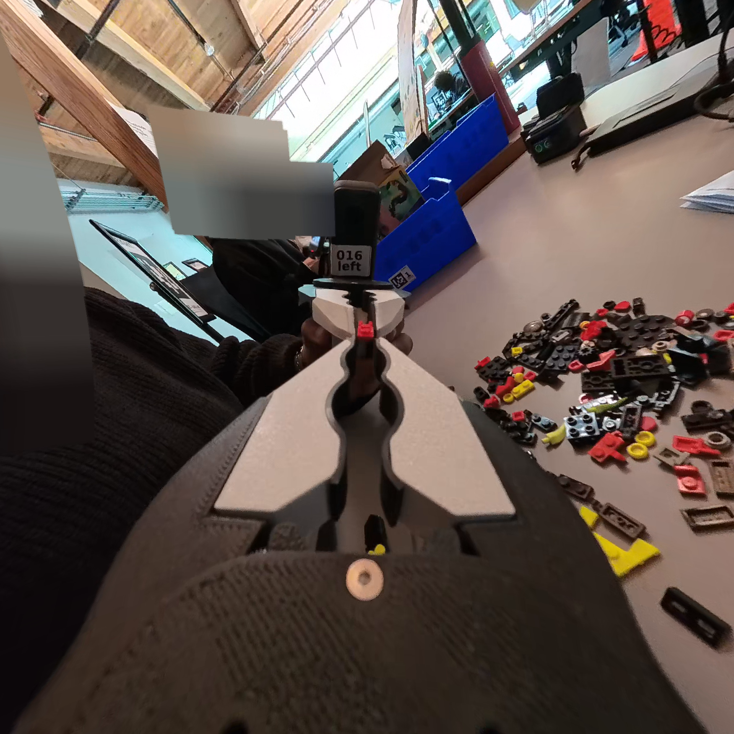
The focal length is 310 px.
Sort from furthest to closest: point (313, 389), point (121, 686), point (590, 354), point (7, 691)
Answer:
point (590, 354) → point (7, 691) → point (313, 389) → point (121, 686)

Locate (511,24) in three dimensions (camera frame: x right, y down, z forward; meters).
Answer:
(1.634, -3.881, 3.487)

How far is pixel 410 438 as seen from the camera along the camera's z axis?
0.08 metres

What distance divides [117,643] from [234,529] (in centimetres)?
2.1

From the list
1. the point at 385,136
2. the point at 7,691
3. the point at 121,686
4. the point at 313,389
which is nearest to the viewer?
the point at 121,686

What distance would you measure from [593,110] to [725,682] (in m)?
0.81

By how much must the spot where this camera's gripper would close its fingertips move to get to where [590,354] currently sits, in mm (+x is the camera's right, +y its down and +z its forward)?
(153, 6, 58)

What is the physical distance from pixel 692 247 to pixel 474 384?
182 mm

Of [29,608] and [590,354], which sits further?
[590,354]

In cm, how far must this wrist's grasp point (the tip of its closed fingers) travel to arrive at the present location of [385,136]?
571.9

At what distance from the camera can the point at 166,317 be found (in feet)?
11.71

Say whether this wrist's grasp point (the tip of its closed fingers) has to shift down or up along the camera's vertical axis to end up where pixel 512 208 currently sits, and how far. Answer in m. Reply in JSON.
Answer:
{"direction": "up", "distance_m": 0.249}

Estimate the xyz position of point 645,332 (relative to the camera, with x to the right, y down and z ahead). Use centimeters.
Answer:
(18.2, -2.2, 20.1)

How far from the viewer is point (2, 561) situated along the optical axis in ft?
0.45

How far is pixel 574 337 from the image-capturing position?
0.24m

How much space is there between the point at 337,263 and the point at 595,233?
0.26 m

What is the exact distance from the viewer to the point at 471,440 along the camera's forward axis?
3.16 inches

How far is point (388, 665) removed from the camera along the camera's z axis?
0.136ft

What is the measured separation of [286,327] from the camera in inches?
44.73

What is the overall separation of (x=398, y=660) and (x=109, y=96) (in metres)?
2.36

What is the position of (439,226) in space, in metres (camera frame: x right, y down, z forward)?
(0.114, -0.221, 0.487)

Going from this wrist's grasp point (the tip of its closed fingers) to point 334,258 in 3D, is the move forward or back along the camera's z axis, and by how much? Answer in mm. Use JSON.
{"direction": "forward", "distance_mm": 140}

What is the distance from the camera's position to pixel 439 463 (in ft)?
0.24

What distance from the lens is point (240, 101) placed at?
485.2cm

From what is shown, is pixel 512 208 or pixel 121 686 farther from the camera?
pixel 512 208

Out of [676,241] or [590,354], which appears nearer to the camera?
[590,354]

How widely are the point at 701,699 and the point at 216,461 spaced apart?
172 mm
